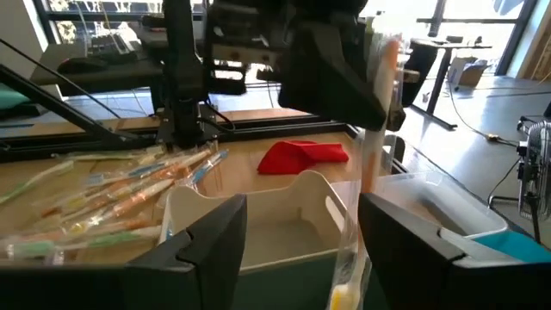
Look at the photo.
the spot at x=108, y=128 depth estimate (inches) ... 21
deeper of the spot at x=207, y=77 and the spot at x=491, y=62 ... spot at x=491, y=62
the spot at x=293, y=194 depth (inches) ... 15
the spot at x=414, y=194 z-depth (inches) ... 16
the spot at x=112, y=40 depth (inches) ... 41
